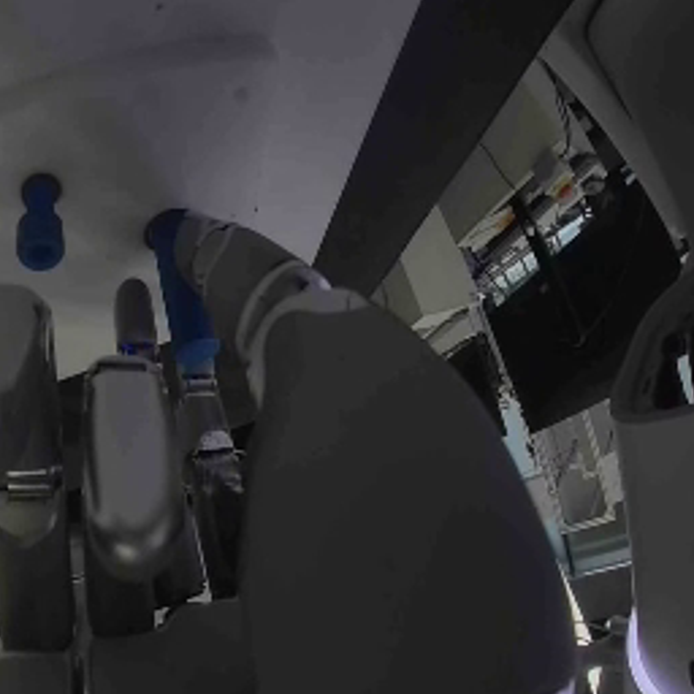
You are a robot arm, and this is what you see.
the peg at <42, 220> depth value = 2.7 in
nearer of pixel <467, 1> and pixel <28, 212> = Pixel <28, 212>
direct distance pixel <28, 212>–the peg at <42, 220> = 0.2 in
